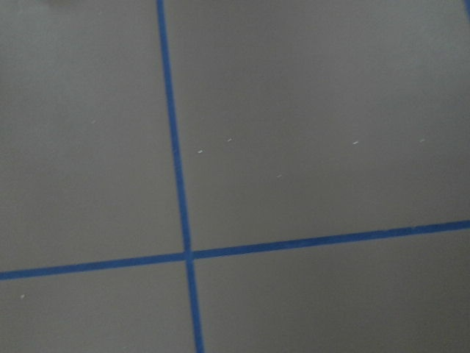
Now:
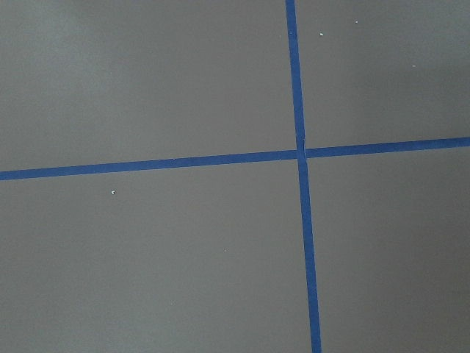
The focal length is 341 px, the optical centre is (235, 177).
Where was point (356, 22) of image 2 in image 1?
[227, 142]
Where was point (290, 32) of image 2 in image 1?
[173, 152]
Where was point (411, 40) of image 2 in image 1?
[273, 156]
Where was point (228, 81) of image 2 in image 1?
[121, 195]
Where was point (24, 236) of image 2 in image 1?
out of view
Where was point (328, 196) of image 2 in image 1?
[207, 296]
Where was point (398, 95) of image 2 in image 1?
[264, 204]
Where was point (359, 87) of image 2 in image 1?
[231, 197]
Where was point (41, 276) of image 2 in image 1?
out of view
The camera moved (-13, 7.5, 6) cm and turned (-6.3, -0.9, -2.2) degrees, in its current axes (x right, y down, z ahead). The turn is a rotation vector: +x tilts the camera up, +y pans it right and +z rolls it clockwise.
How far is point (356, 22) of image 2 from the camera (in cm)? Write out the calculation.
In image 1: (227, 142)
Lens distortion: small
Corrected for the turn = (227, 142) rotated by (6.3, 0.9, 2.2) degrees = (234, 103)
Disparity in x = 234 − 356 = -122 px
Pixels from centre = 234 − 235 = -1 px
Depth = (focal length × move right − pixels from centre × move ahead) ÷ disparity = (341 × (-13) − (-1) × 6) ÷ (-122) = (-4433 − (-6)) ÷ (-122) = -4427 ÷ (-122) = 36.3 cm
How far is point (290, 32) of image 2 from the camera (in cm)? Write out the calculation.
In image 1: (173, 152)
Lens distortion: small
Corrected for the turn = (173, 152) rotated by (6.3, 0.9, 2.2) degrees = (179, 112)
Disparity in x = 179 − 290 = -111 px
Pixels from centre = 179 − 235 = -56 px
Depth = (focal length × move right − pixels from centre × move ahead) ÷ disparity = (341 × (-13) − (-56) × 6) ÷ (-111) = (-4433 − (-336)) ÷ (-111) = -4097 ÷ (-111) = 36.9 cm
